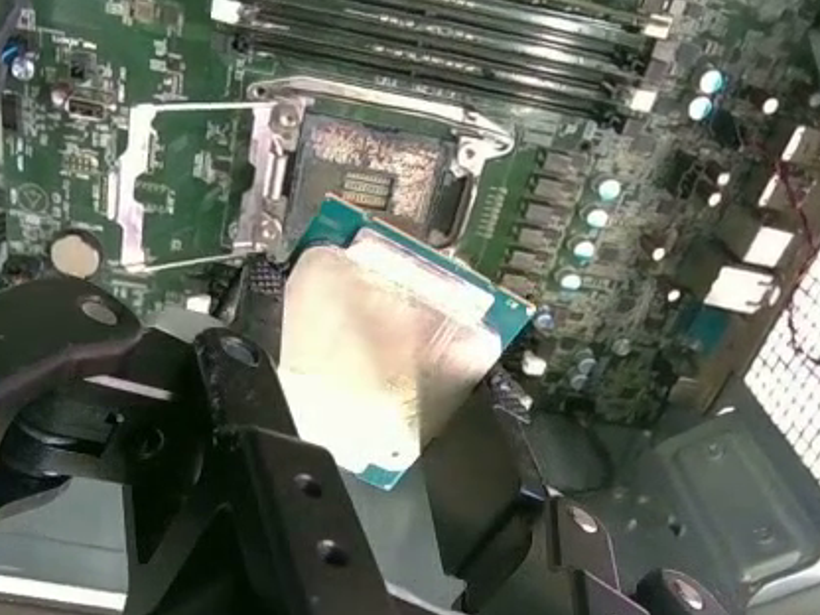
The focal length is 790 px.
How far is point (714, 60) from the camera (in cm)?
27.9
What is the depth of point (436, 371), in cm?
14.8
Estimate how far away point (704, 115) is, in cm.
28.3
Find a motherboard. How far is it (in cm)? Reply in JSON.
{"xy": [554, 105], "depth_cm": 28.9}
